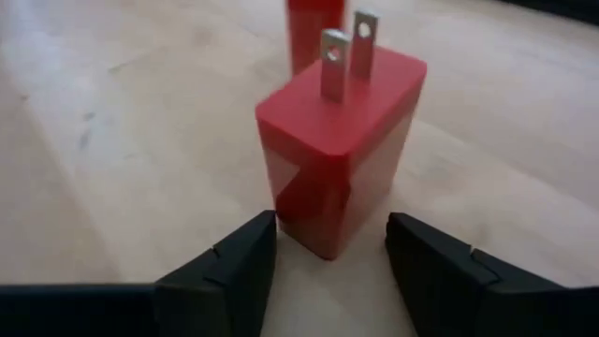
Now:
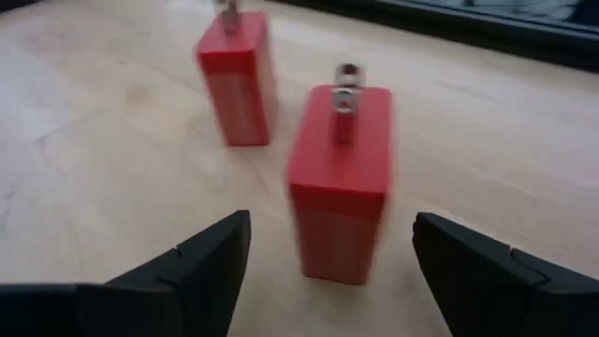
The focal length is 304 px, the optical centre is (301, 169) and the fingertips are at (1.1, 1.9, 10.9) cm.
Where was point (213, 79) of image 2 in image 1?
[296, 15]
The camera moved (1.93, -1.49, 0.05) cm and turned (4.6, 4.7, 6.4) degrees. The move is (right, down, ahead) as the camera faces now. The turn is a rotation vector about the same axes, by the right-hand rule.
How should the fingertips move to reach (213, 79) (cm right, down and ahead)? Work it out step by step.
Same point in image 1: (296, 15)
Lens distortion: small
Without the rotation = (296, 15) rotated by (-4.6, -4.7, -6.4) degrees = (256, 46)
Shift in x = 256 - 213 = 43 px
Pixels from centre = 256 - 301 = -45 px
Depth = (focal length * move right - pixels from centre * move ahead) / shift = (304 * 1.93 - (-45) * 0.05) / 43 = (586.72 - (-2.25)) / 43 = 588.97 / 43 = 13.7 cm
Right of the camera = (x - centre x) * depth / focal length = (213 - 301) * 13.7 / 304 = -4.0 cm
Down from the camera = (y - centre y) * depth / focal length = (79 - 169) * 13.7 / 304 = -4.1 cm
Offset = (right, down, depth) - fingertips = (-4.0, -4.1, 13.7) - (1.1, 1.9, 10.9) = (-5.1, -6.0, 2.8) cm
Would the fingertips close on that exact spot? no
